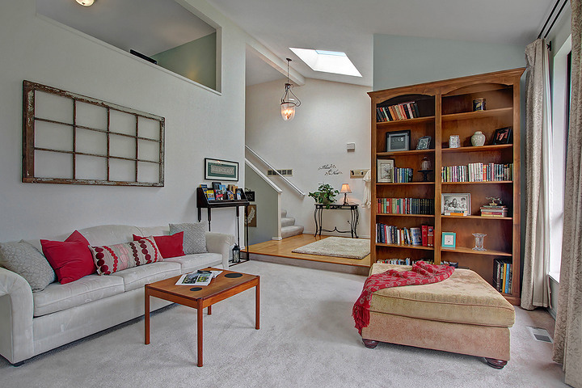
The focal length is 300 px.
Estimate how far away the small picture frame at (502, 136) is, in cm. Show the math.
Opposite edges: (493, 136), (512, 136)
Physical size ≈ 20.5 cm
Apparent size = 512 - 493 = 19 px
Depth = focal length × physical size / apparent size = 300 × 20.5 / 19 = 323.7 cm
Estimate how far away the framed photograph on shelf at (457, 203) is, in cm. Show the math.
Opposite edges: (441, 204), (470, 204)
Physical size ≈ 35.6 cm
Apparent size = 470 - 441 = 29 px
Depth = focal length × physical size / apparent size = 300 × 35.6 / 29 = 368.3 cm
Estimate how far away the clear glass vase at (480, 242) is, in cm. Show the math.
Opposite edges: (479, 233), (479, 251)
Physical size ≈ 20.4 cm
Apparent size = 251 - 233 = 18 px
Depth = focal length × physical size / apparent size = 300 × 20.4 / 18 = 340.0 cm
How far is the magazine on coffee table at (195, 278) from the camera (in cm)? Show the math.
Opposite edges: (175, 284), (222, 271)
Physical size ≈ 39.7 cm
Apparent size = √((222 - 175)² + (284 - 271)²) = 49 px
Depth = focal length × physical size / apparent size = 300 × 39.7 / 49 = 243.1 cm
